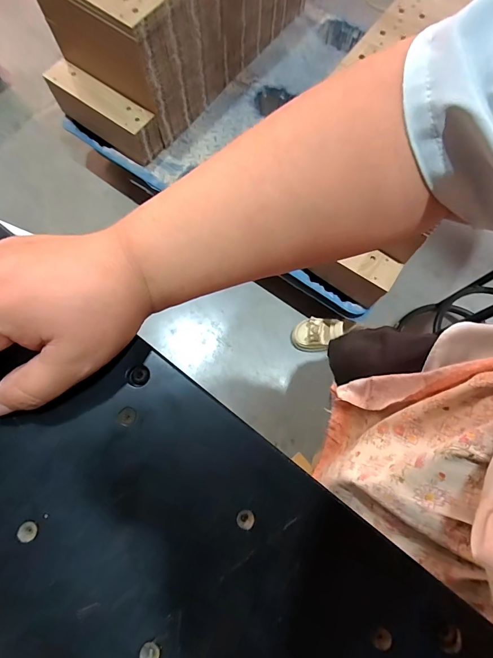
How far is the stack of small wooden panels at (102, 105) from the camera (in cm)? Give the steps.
Endpoints: (45, 72), (162, 150)
Real size: about 44.7 cm
Size in pixels = sqrt((162 - 45)^2 + (150 - 72)^2) = 141 px
Focal length: about 360 px
Depth = focal length * real size / size in pixels = 360 * 44.7 / 141 = 114.1 cm
